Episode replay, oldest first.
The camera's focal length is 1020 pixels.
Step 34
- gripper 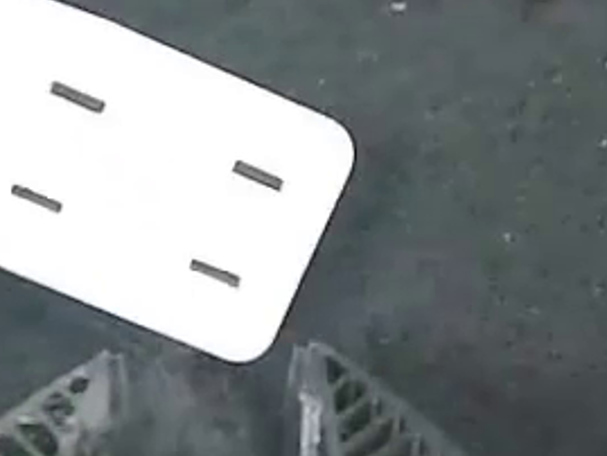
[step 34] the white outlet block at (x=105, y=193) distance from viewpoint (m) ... 0.119
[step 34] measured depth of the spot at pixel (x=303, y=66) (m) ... 0.132
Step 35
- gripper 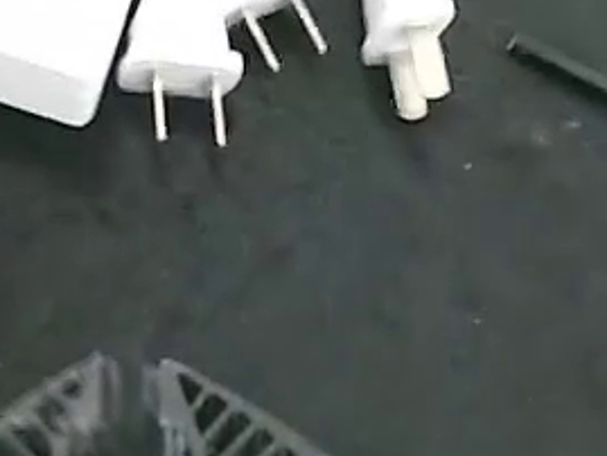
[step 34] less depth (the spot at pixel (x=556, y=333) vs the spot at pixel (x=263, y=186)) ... spot at pixel (x=263, y=186)
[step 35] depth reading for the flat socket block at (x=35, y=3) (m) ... 0.189
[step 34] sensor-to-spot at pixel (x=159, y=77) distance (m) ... 0.118
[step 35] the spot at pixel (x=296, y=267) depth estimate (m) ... 0.209
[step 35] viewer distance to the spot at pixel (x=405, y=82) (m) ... 0.225
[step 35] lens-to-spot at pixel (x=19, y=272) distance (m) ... 0.190
